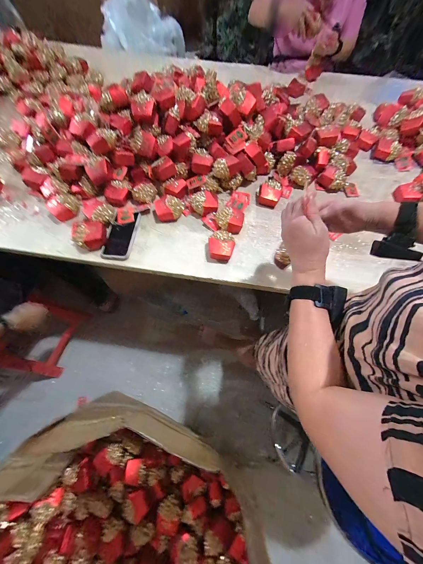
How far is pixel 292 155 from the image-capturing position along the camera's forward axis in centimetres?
69.6

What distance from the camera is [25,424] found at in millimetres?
1020

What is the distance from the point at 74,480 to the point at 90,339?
0.622 meters

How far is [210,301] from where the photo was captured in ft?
4.294

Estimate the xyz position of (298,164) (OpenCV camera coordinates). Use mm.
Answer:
(296, -399, 730)

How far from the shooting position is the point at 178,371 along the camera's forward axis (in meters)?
1.134

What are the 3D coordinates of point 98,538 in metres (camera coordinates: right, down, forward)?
(-0.328, 0.742, 0.620)

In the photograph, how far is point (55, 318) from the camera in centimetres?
108.7

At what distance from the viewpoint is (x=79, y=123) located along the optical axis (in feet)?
2.076

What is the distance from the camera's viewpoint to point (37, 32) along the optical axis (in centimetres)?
166.4

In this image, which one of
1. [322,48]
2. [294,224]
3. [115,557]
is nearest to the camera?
[294,224]

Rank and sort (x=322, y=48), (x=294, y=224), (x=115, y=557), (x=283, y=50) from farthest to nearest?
(x=283, y=50)
(x=322, y=48)
(x=115, y=557)
(x=294, y=224)

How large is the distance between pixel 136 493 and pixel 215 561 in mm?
282

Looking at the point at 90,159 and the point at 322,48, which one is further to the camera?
the point at 322,48

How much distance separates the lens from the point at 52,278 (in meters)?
1.035

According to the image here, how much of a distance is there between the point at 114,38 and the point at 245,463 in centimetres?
255.8

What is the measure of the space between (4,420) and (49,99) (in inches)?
55.99

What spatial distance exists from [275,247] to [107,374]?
3.551 feet

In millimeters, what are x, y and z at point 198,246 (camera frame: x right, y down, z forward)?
(-39, -105, 631)

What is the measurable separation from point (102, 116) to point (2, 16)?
183.0 centimetres

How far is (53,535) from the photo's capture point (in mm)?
643

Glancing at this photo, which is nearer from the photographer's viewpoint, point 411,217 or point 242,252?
point 411,217

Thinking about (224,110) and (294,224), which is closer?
(294,224)
